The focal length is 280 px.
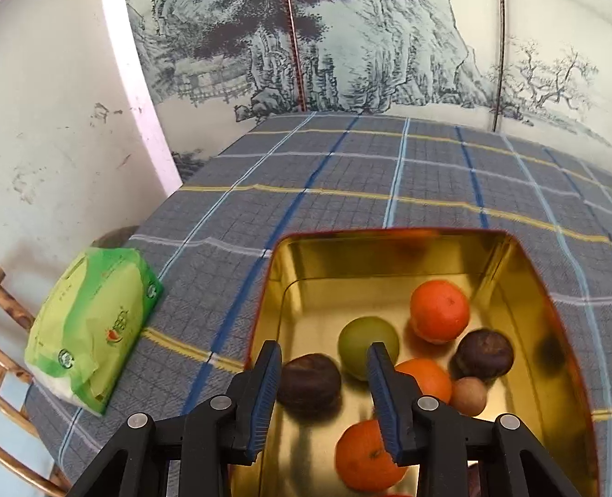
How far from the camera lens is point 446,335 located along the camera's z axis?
0.15 m

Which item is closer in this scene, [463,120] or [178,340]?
[178,340]

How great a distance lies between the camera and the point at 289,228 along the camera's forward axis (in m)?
0.28

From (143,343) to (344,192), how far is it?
0.26 meters

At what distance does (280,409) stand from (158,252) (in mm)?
225

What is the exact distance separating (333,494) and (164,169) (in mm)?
1065

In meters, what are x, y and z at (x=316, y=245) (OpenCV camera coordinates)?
(0.007, -0.002, 0.197)

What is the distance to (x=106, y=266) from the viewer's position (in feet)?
0.63

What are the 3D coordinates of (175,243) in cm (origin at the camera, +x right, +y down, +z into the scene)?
(-14.7, -0.8, 29.6)

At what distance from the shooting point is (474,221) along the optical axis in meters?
0.26

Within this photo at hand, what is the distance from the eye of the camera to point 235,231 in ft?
0.96

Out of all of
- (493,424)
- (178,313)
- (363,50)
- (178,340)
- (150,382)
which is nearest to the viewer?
(493,424)

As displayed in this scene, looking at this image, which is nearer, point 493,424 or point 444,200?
point 493,424

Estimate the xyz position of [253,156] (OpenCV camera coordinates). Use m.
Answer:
(-0.087, -0.152, 0.444)

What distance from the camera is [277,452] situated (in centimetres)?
13.2

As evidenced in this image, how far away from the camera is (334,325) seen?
194 mm

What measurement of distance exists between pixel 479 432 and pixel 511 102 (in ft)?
2.50

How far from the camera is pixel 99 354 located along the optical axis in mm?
159

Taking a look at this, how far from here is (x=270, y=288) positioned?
0.17 metres

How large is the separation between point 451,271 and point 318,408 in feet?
0.48

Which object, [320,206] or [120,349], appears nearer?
[120,349]

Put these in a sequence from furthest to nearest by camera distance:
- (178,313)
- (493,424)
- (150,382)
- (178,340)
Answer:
(178,313), (178,340), (150,382), (493,424)

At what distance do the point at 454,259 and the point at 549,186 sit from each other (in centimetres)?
29.5
